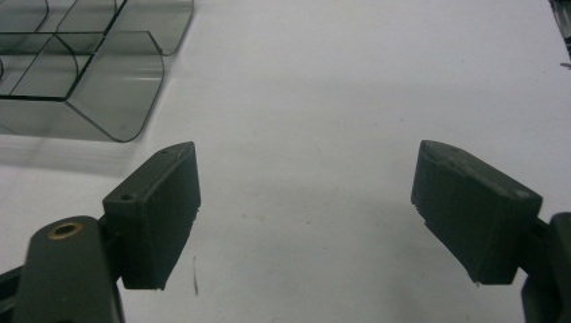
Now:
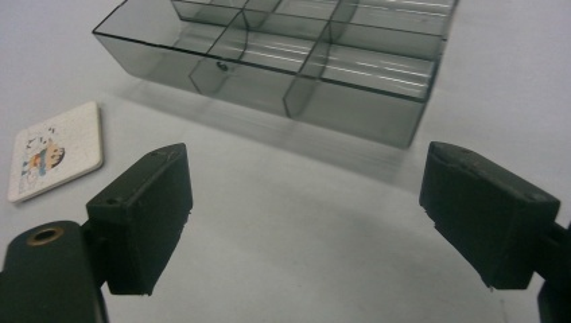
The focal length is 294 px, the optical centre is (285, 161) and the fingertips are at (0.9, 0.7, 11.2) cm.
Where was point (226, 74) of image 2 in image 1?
out of view
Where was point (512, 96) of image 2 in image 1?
[233, 72]
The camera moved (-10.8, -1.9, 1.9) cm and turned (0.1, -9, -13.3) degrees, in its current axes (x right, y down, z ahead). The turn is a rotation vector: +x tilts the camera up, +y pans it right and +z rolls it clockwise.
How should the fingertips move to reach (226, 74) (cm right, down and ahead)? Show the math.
In image 1: out of view, so can't triangulate
Depth by eye ≈ 14.1 cm
Right of the camera = (x − centre x) × depth ÷ focal length = (226 − 285) × 14.1 ÷ 294 = -2.8 cm
Down from the camera = (y − centre y) × depth ÷ focal length = (74 − 161) × 14.1 ÷ 294 = -4.2 cm
Offset = (right, down, depth) − fingertips = (-2.8, -4.2, 14.1) − (0.9, 0.7, 11.2) = (-3.7, -4.9, 2.9) cm
Between the fingers? no
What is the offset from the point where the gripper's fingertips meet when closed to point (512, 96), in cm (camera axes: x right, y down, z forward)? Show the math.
In image 1: (233, 72)
Lens distortion: small
Without the rotation = (233, 72) rotated by (-0.1, 9, 13.3) degrees = (301, 69)
Parallax in x = 301 − 512 = -211 px
Pixels from centre = 301 − 285 = 16 px
Depth = (focal length × move right − pixels from centre × move ahead) ÷ parallax = (294 × (-10.8) − 16 × 1.9) ÷ (-211) = (-3175.2 − 30.4) ÷ (-211) = -3205.6 ÷ (-211) = 15.2 cm
Right of the camera ≈ 11.9 cm
Down from the camera ≈ -3.4 cm
Offset = (right, down, depth) − fingertips = (11.9, -3.4, 15.2) − (0.9, 0.7, 11.2) = (11.0, -4.1, 4.0) cm
Between the fingers? no
